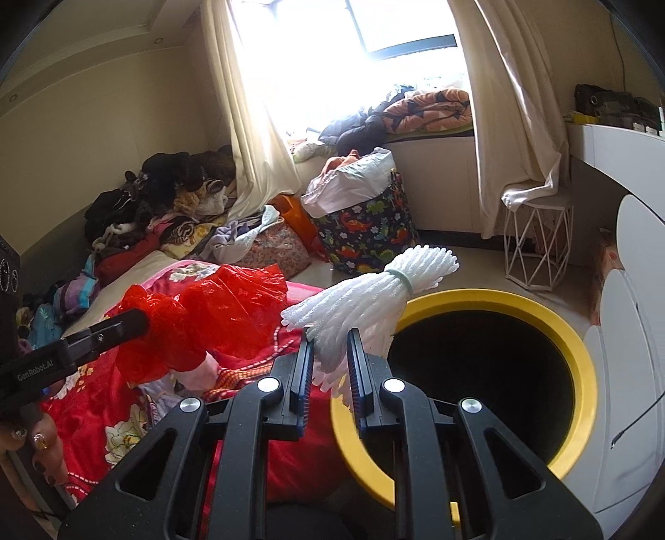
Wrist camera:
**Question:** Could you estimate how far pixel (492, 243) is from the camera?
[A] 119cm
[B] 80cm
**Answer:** A

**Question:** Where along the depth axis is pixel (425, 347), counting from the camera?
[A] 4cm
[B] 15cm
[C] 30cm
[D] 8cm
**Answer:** C

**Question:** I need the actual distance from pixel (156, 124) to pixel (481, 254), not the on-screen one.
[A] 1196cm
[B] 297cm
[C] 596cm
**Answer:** B

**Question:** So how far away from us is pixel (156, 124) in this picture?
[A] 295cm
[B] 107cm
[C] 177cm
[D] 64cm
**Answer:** C

